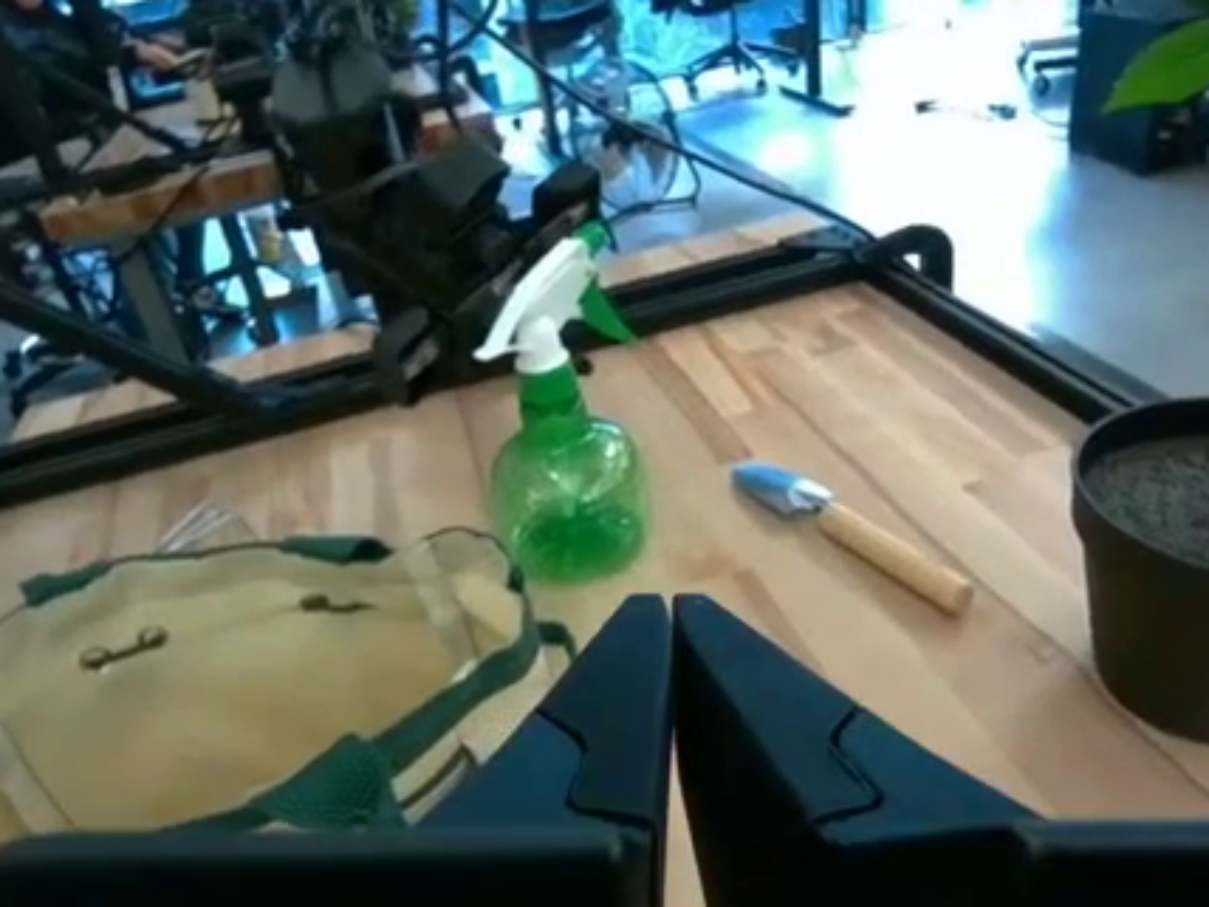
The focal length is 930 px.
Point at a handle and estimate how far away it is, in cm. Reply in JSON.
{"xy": [944, 589], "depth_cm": 43.2}
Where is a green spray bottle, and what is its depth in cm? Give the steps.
Pixel: (566, 478)
Endpoints: (544, 257), (577, 580)
Size in the image = sqrt((577 - 544)**2 + (580 - 257)**2) = 325 px
Physical size ~ 17.0 cm
Distance from the camera = focal length * physical size / size in the image = 930 * 17.0 / 325 = 48.6 cm
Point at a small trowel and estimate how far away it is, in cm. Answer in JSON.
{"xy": [766, 481], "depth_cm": 53.0}
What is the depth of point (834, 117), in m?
4.251
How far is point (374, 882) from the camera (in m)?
0.034
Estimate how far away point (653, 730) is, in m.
0.072
